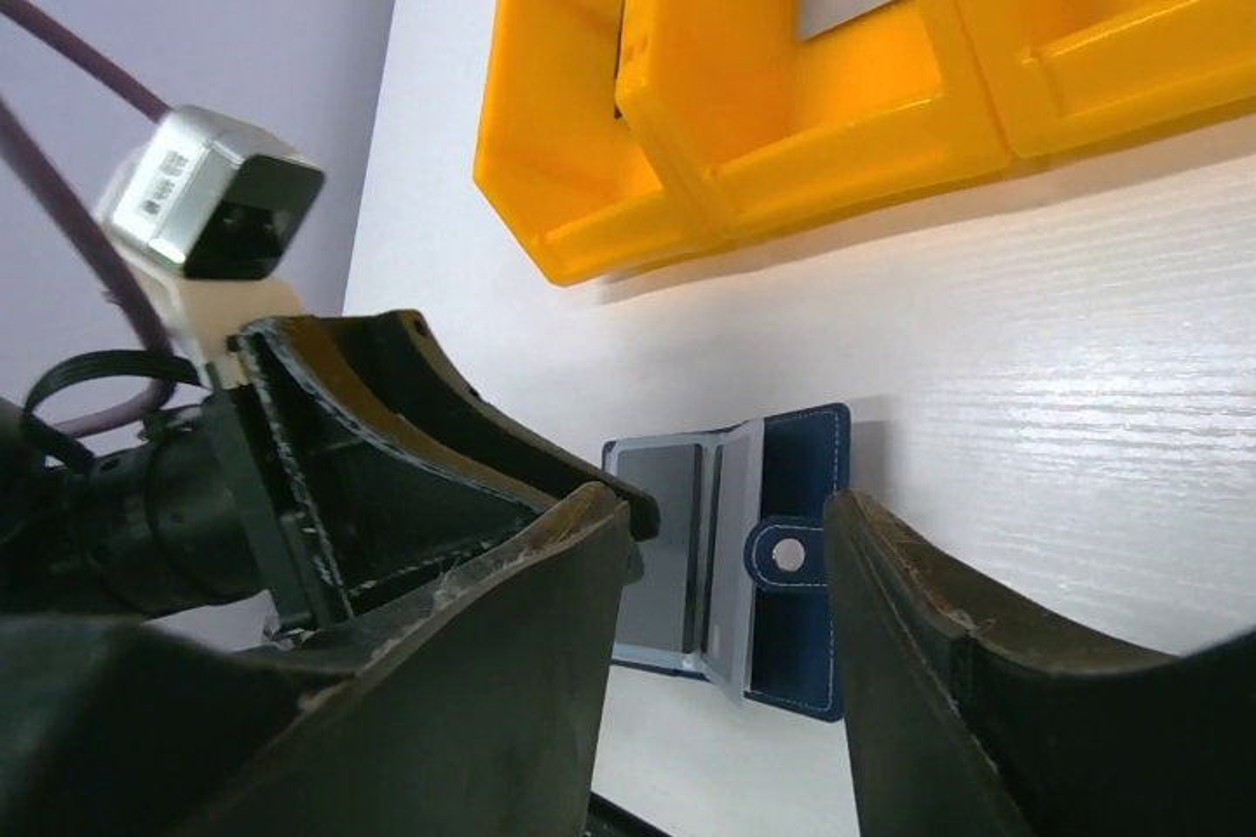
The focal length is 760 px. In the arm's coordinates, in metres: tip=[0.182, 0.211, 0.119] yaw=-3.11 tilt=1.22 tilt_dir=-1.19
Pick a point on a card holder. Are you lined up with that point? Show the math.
Card holder: pixel (726, 618)
Where the gripper would land if it went straight down: (989, 532)
Offset right in the image: about -0.094 m
Offset up in the image: about -0.029 m
Image right, in the arm's axes = (cos(yaw), sin(yaw)) = (cos(-3.11), sin(-3.11)) = (-1.000, -0.032)
Image up, in the arm's axes = (-sin(yaw), cos(yaw)) = (0.032, -1.000)
Move = offset right * image right + offset up * image up = -0.094 * (-1.000, -0.032) + (-0.029) * (0.032, -1.000) = (0.093, 0.032) m
Goal = tip + move = (0.182, 0.211) + (0.093, 0.032) = (0.275, 0.243) m
Distance to move = sqrt(0.093^2 + 0.032^2) = 0.098 m
Lined up (within 0.02 m)? 0.098 >= 0.02, so no
